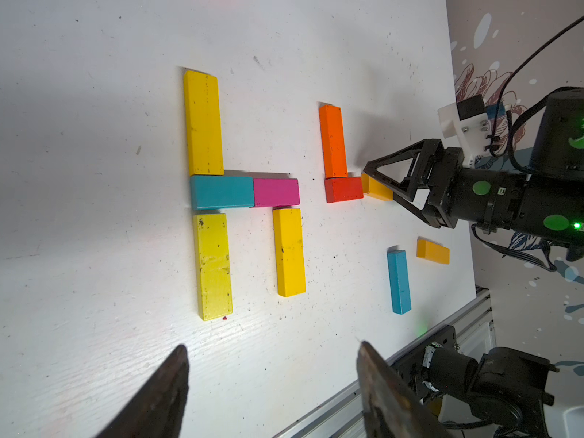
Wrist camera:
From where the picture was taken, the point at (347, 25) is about 0.374 m away.
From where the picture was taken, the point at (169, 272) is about 0.206 m away.
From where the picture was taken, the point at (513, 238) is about 0.595 m away.
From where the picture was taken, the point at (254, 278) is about 0.257 m away.
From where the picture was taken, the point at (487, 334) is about 0.617 m away.
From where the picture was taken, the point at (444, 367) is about 0.410 m away.
